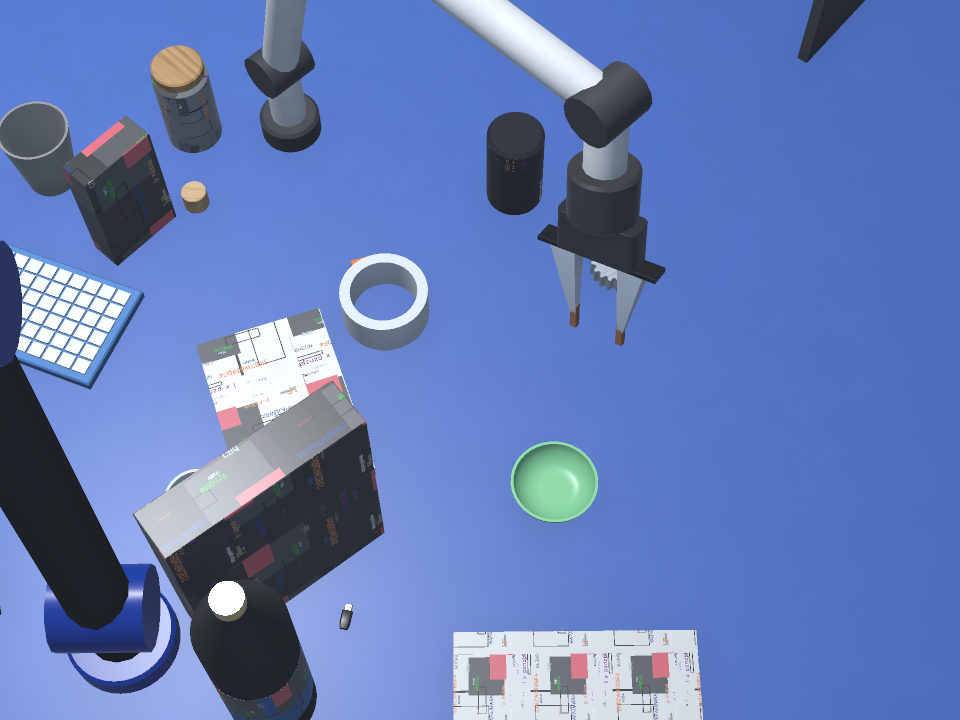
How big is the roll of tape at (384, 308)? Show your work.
Real size: about 11.0 cm
Opposite edges: (384, 253), (384, 349)
Apparent size = 349 - 253 = 96 px
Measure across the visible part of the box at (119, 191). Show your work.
Real size: about 10.5 cm
Opposite edges: (84, 220), (157, 162)
Apparent size = sqrt((157 - 84)^2 + (220 - 162)^2) = 93 px
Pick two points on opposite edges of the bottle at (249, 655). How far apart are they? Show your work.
Real size: about 8.6 cm
Opposite edges: (206, 672), (298, 638)
Apparent size = sqrt((298 - 206)^2 + (672 - 638)^2) = 98 px
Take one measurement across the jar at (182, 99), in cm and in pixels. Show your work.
Real size: about 6.4 cm
Opposite edges: (159, 106), (212, 91)
Apparent size = sqrt((212 - 159)^2 + (106 - 91)^2) = 55 px
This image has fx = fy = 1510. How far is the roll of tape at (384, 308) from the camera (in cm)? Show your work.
Depth = focal length * real size / apparent size = 1510 * 11.0 / 96 = 173.0 cm
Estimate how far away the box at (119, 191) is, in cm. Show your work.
Depth = focal length * real size / apparent size = 1510 * 10.5 / 93 = 170.5 cm
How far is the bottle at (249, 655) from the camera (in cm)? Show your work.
Depth = focal length * real size / apparent size = 1510 * 8.6 / 98 = 132.5 cm
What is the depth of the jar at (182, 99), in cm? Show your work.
Depth = focal length * real size / apparent size = 1510 * 6.4 / 55 = 175.7 cm
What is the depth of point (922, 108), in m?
1.870
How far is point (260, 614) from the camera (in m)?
1.288
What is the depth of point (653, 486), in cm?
163.5
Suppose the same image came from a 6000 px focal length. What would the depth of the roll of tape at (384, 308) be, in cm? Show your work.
Depth = focal length * real size / apparent size = 6000 * 11.0 / 96 = 687.5 cm
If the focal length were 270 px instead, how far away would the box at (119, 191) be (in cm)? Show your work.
Depth = focal length * real size / apparent size = 270 * 10.5 / 93 = 30.5 cm
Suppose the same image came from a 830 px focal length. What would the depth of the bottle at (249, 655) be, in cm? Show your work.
Depth = focal length * real size / apparent size = 830 * 8.6 / 98 = 72.8 cm
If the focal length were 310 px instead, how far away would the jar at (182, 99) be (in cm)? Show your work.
Depth = focal length * real size / apparent size = 310 * 6.4 / 55 = 36.1 cm
